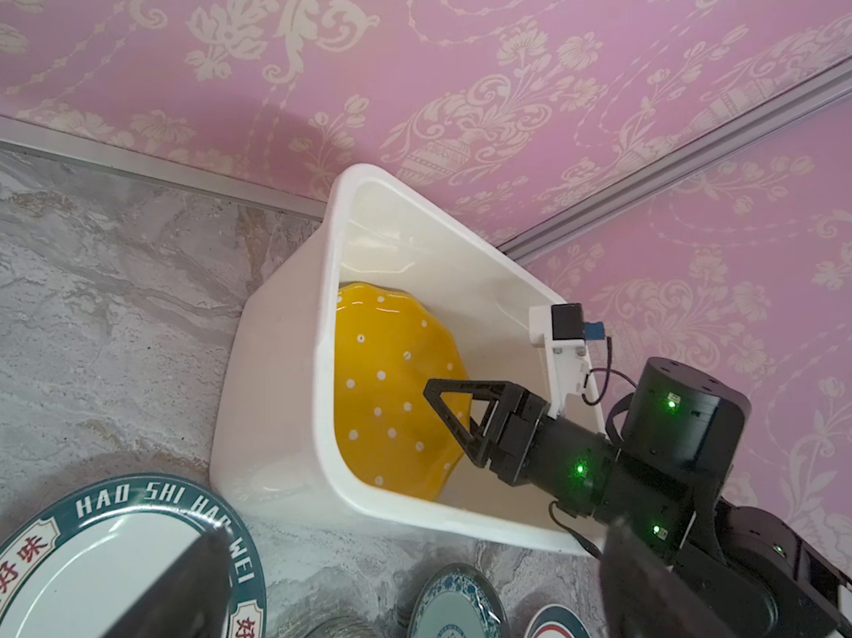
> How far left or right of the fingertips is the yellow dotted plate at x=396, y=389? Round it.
Left 0.02 m.
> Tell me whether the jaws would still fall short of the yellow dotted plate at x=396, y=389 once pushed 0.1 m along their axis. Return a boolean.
True
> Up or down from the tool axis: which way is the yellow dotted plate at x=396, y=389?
Down.
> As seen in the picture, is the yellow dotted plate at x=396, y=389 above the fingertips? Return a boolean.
True.
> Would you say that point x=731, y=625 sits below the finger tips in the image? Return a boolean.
True.
